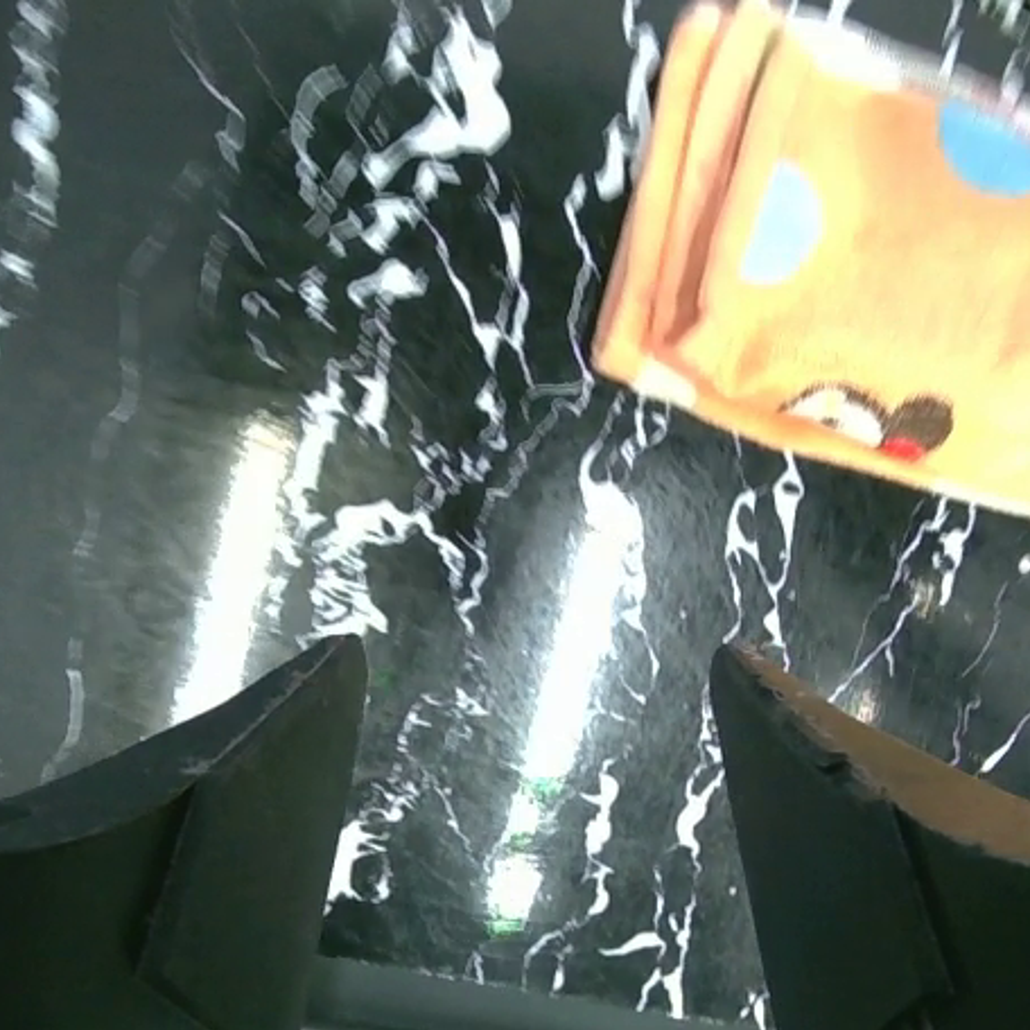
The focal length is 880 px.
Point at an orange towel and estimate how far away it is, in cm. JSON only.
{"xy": [900, 276], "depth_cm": 27.8}
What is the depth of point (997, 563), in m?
0.321
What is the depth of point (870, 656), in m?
0.318
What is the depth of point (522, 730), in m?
0.304
